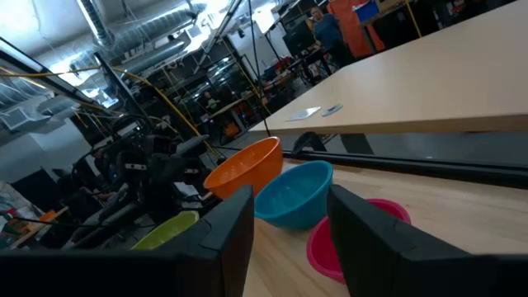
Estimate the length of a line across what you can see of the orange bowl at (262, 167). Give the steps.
Real size ≈ 18.6 cm
Opposite edges: (217, 196), (281, 146)
Size in pixels = √((281 - 217)² + (196 - 146)²) = 81 px
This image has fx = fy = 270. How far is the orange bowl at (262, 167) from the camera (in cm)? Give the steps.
Distance from the camera = focal length × real size / size in pixels = 270 × 18.6 / 81 = 62.0 cm
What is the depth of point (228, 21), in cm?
530.0
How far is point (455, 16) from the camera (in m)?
2.447
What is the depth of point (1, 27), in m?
3.006
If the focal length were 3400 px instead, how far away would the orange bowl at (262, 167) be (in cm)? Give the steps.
Distance from the camera = focal length × real size / size in pixels = 3400 × 18.6 / 81 = 780.7 cm
